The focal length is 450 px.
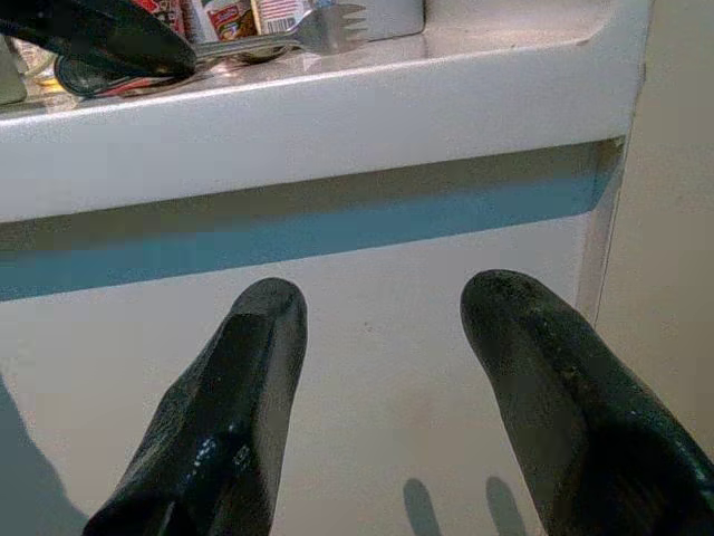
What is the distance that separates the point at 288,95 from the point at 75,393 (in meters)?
0.18

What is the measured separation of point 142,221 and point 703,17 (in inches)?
8.08

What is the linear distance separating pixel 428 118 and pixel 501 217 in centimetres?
5.4

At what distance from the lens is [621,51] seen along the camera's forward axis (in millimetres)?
144

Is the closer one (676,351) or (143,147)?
(143,147)

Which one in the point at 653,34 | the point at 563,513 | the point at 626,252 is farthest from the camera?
the point at 626,252

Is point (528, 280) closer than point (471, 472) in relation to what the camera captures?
Yes

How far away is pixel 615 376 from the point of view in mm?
63

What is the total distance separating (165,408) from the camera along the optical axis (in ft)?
0.22

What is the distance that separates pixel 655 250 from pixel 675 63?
7.3 cm

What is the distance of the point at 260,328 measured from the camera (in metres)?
0.08

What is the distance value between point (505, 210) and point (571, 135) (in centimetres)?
3.6

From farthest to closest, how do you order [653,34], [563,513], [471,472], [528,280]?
1. [471,472]
2. [653,34]
3. [528,280]
4. [563,513]

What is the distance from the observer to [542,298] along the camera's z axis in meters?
0.08

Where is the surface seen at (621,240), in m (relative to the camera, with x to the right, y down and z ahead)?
(0.110, -0.010, 0.182)

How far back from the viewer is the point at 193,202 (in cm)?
17.2

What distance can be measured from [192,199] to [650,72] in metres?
0.17

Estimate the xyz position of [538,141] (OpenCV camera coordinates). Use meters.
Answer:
(0.065, -0.043, 0.156)

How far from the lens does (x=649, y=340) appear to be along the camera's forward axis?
0.21 m

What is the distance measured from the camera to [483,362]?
9.9 cm

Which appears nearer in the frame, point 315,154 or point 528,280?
point 528,280

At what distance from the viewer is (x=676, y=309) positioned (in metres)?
0.20

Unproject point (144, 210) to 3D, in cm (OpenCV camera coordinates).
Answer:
(-8.0, -2.1, 17.3)
